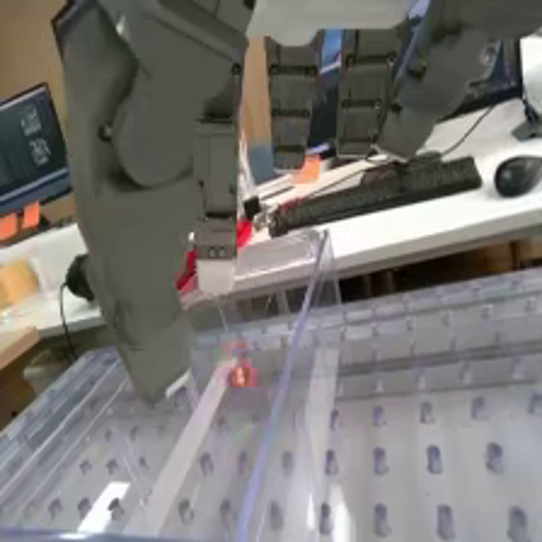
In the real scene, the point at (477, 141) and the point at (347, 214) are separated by 440mm, point to point.
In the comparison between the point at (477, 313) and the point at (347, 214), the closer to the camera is the point at (477, 313).
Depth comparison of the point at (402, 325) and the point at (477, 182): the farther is the point at (477, 182).
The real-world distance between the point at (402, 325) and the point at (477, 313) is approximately 48mm.
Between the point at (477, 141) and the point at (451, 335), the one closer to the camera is the point at (451, 335).
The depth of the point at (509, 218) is 475mm.
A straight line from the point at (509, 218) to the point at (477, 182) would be 149mm long.
